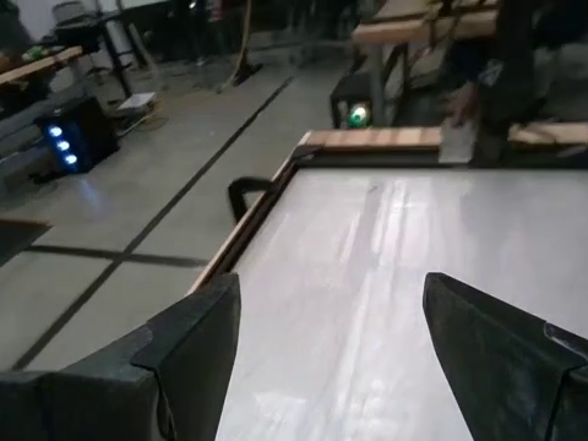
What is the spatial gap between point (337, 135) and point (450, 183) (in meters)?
0.32

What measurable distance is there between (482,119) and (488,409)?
2.253 feet

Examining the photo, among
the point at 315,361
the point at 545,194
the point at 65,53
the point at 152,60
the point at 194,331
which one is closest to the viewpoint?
the point at 194,331

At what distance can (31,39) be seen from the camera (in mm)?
3461

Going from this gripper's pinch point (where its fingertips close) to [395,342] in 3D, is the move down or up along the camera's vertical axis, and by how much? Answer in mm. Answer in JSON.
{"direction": "down", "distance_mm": 119}

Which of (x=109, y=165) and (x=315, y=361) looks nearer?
(x=315, y=361)

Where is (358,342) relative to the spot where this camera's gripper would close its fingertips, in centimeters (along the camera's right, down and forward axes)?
(6.4, 12.2, 34.9)

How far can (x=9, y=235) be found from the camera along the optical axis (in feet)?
8.71

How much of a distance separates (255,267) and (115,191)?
2.68 metres

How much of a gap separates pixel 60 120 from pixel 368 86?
242.1 cm

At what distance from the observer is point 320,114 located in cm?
350.2

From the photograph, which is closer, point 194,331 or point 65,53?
point 194,331

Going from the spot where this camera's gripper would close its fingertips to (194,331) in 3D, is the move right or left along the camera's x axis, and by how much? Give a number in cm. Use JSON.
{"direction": "left", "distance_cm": 2.9}

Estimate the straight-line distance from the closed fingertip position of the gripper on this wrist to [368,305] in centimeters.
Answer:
41.0

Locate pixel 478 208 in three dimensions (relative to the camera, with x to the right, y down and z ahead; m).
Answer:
(0.289, -0.018, 0.618)

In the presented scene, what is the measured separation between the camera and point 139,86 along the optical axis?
5.08 metres

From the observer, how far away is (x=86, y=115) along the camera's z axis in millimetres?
3292

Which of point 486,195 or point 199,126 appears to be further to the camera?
point 199,126

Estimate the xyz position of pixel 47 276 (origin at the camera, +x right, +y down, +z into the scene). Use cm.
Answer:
(-138.0, 31.2, 220.2)

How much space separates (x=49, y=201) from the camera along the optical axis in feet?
9.85

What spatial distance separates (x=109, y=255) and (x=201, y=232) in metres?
0.54

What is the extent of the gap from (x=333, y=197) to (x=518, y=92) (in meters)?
0.33

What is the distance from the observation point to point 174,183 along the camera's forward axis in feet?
9.49

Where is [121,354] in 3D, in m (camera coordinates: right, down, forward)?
(-0.027, 0.021, 0.063)

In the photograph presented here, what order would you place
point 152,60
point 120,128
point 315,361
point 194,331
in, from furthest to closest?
point 152,60 → point 120,128 → point 315,361 → point 194,331

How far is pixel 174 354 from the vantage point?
0.210 feet

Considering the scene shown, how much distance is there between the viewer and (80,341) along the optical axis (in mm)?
1743
